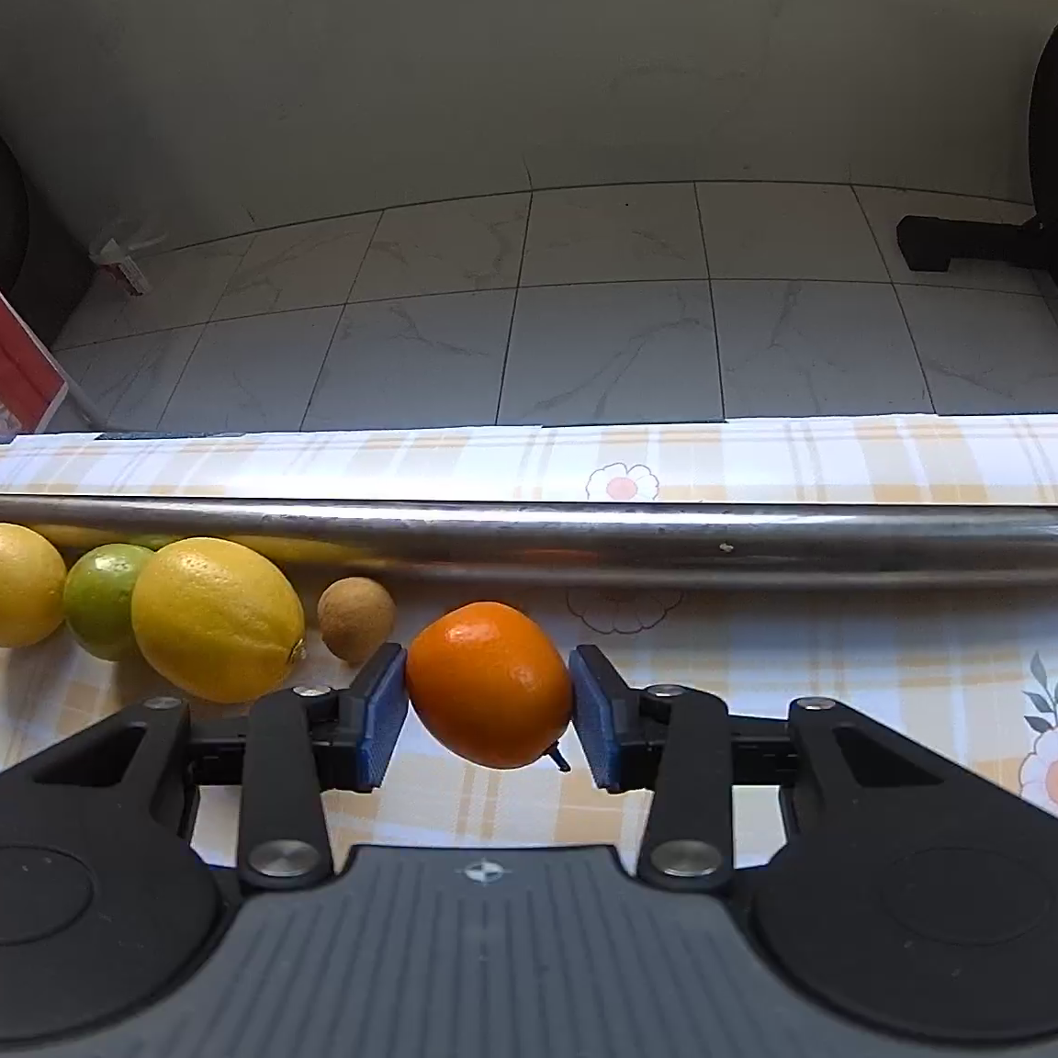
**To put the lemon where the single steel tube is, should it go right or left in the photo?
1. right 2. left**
1

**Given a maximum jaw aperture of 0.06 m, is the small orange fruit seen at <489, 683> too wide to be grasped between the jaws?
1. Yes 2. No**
2

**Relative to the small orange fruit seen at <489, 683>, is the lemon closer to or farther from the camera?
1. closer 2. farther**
2

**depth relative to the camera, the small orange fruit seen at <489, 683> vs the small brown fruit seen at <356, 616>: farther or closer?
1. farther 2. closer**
2

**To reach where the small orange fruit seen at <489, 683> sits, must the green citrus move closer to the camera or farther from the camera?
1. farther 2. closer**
2

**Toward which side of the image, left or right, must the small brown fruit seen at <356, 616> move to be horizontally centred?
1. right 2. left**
1

